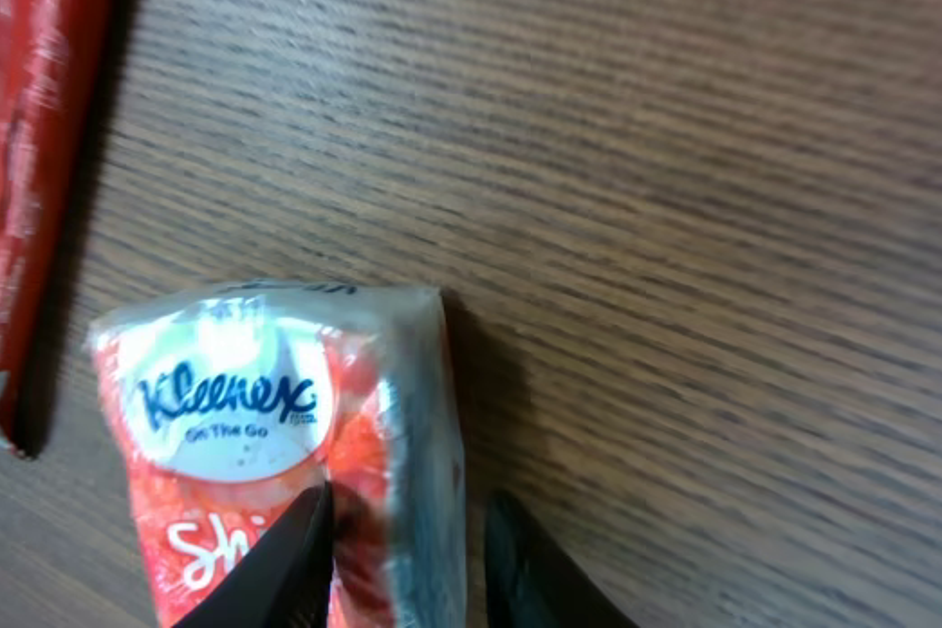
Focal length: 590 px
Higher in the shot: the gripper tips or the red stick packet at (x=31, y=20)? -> the red stick packet at (x=31, y=20)
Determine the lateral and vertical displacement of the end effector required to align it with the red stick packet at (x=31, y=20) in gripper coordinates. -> 6.6 centimeters left and 7.4 centimeters up
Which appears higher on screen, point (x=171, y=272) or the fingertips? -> point (x=171, y=272)
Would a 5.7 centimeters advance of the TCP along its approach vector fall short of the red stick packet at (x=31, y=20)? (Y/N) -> N
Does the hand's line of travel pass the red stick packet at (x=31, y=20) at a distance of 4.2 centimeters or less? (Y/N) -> N
